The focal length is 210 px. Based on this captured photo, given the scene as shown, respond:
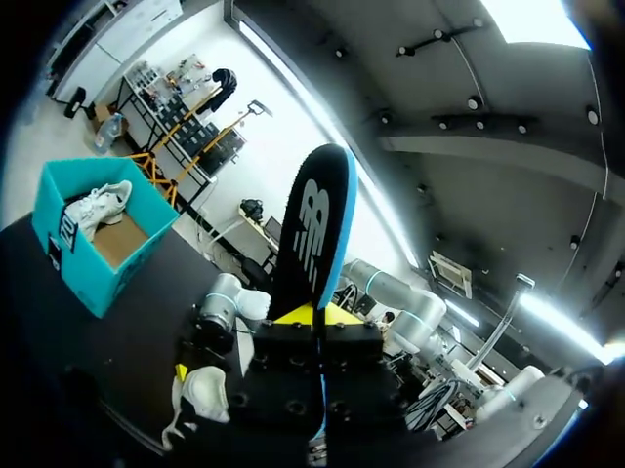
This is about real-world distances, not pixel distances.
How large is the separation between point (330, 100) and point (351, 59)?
0.937 m

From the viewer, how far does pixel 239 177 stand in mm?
3045

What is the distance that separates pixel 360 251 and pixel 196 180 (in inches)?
134.85

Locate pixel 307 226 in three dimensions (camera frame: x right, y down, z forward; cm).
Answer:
(-0.6, -0.2, 13.8)

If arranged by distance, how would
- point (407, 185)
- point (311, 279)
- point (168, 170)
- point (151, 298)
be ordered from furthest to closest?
point (407, 185)
point (168, 170)
point (151, 298)
point (311, 279)

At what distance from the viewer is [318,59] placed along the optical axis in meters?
2.570

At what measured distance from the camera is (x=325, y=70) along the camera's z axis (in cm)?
267.5

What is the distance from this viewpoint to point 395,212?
3867mm

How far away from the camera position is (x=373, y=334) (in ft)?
0.248

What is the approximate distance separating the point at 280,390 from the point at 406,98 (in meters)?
3.467

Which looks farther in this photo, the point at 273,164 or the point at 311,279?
the point at 273,164

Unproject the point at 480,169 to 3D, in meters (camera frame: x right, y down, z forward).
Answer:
(2.407, -0.888, 2.205)

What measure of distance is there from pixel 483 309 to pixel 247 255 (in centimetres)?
562.0

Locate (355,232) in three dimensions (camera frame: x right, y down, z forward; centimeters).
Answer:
(79.9, 5.7, 413.6)

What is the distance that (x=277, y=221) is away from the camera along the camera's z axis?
3.312 metres

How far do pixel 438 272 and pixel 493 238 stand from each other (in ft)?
6.050

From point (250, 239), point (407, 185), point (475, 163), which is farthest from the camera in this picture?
point (407, 185)

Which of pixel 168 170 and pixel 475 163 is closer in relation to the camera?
pixel 475 163

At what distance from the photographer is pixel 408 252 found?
4.431m

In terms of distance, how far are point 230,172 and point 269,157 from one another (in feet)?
2.139

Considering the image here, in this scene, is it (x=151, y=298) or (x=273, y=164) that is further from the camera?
(x=273, y=164)

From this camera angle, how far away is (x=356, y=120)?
3.136 m

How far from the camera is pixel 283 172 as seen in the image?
3249 millimetres
